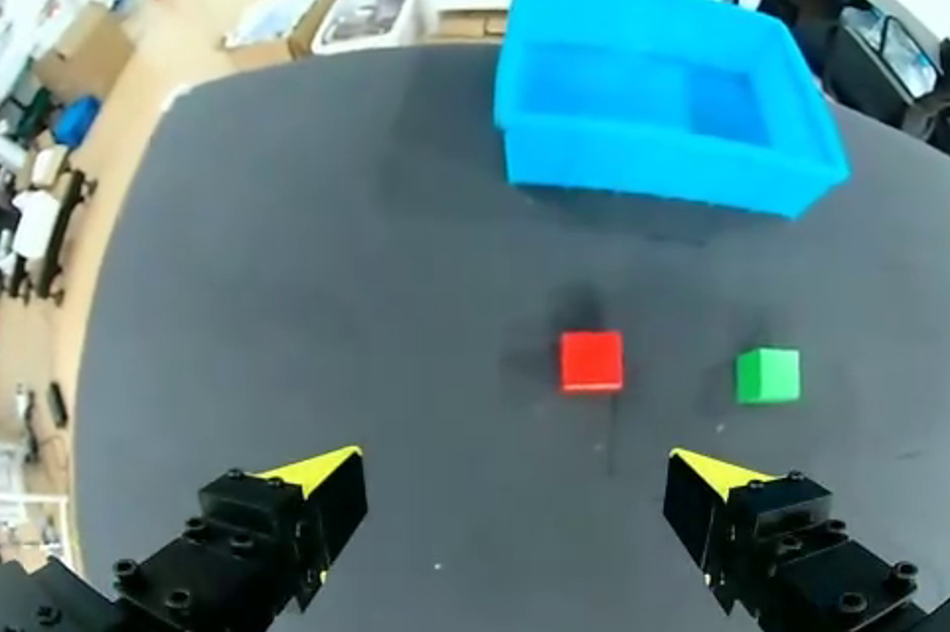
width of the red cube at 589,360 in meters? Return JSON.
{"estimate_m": 0.033}
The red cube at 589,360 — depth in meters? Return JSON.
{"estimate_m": 0.211}
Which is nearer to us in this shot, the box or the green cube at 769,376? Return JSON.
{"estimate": "green cube"}
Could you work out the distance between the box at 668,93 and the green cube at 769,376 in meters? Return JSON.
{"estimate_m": 0.232}
